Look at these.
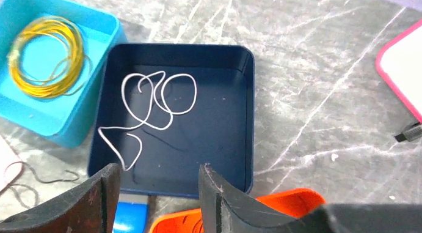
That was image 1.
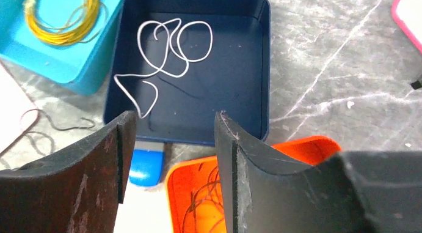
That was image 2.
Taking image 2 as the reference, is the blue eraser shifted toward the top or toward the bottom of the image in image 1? toward the bottom
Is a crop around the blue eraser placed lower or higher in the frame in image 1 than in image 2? lower
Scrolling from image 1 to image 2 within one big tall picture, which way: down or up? down
